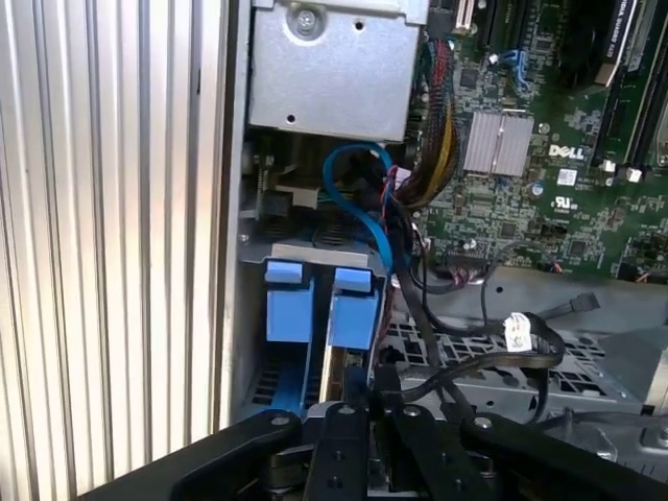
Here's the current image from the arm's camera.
1. Assess if the spot at <386, 404> is at a larger distance from the camera than the spot at <575, 282>. Yes or no?
no
2. Assess if the spot at <597, 259> is at a larger distance from the camera than the spot at <244, 401>. Yes or no?
yes
3. Assess if the spot at <302, 255> is at a larger distance from the camera than the spot at <122, 162>. Yes or no?
no
4. Depth estimate for the spot at <378, 108>, please. Report lengths in cm.
16.2
5. From the spot at <302, 255>, how far is the spot at <597, 259>? Report lengths in cm.
26.1
